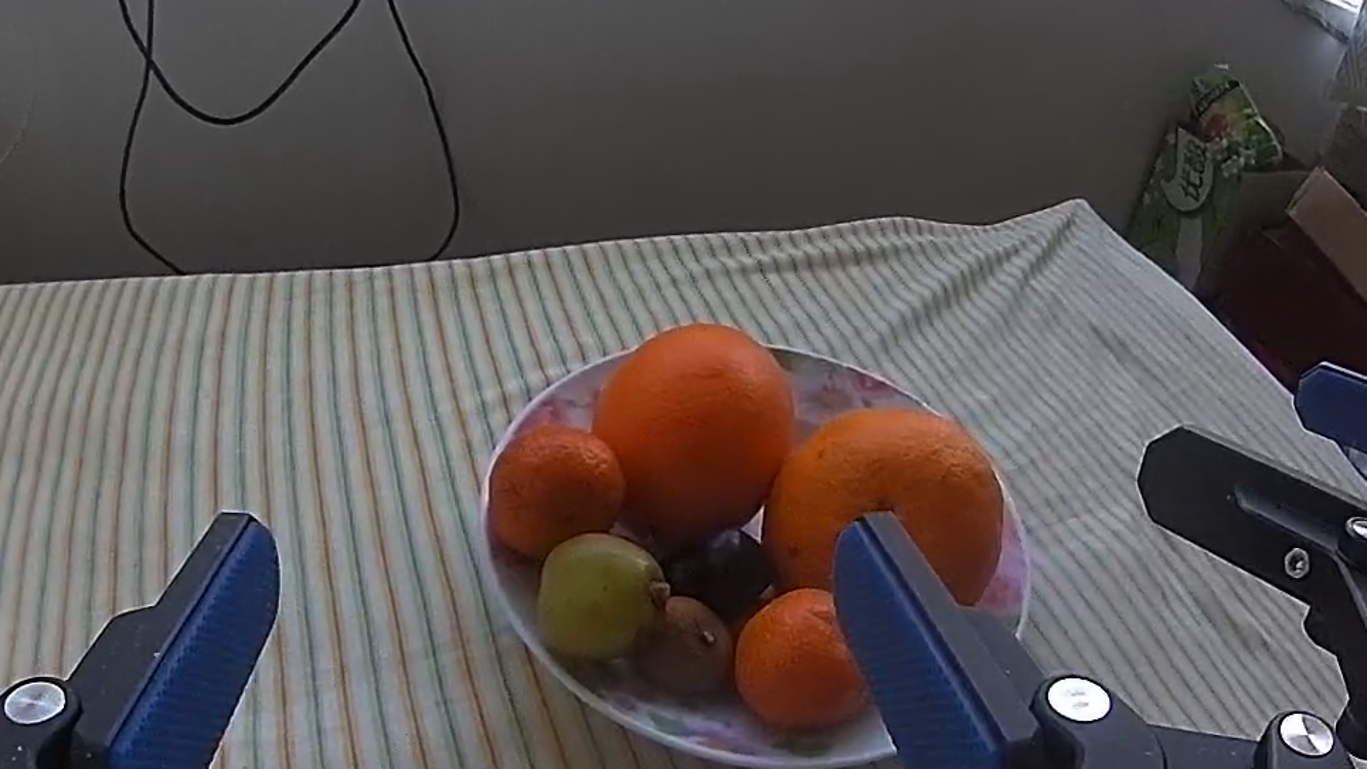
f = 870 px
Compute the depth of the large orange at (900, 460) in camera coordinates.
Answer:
Somewhere near 227mm.
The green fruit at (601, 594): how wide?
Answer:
Roughly 33mm.
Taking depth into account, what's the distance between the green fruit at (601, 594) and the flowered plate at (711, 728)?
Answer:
~48mm
